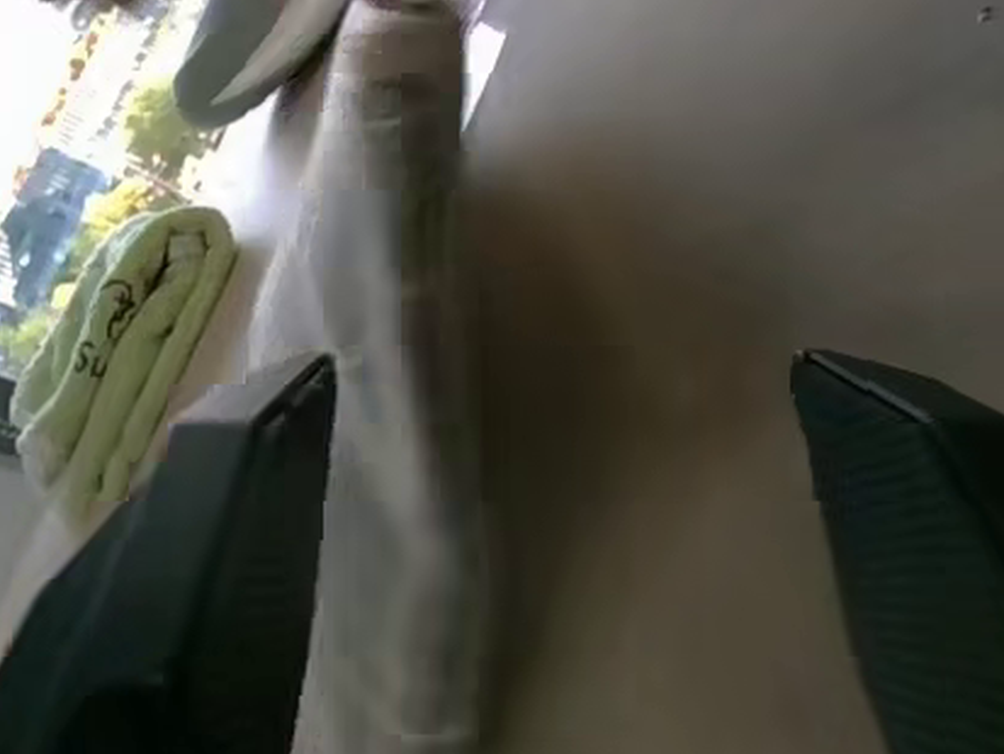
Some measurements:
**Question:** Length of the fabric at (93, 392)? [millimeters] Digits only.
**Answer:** 133

